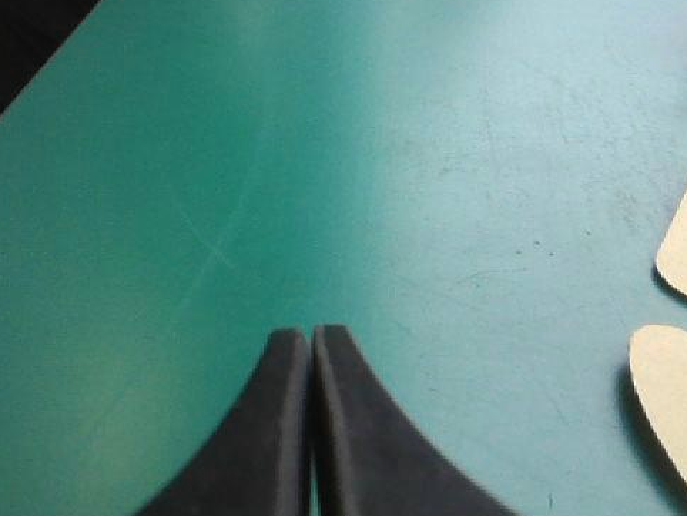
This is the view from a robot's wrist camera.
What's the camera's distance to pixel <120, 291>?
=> 358 mm
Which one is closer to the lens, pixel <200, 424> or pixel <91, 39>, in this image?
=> pixel <200, 424>
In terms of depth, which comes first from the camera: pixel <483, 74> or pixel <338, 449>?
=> pixel <338, 449>
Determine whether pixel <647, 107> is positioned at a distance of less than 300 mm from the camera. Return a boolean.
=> false
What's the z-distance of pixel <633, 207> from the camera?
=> 412 mm
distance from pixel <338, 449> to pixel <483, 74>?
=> 485 mm
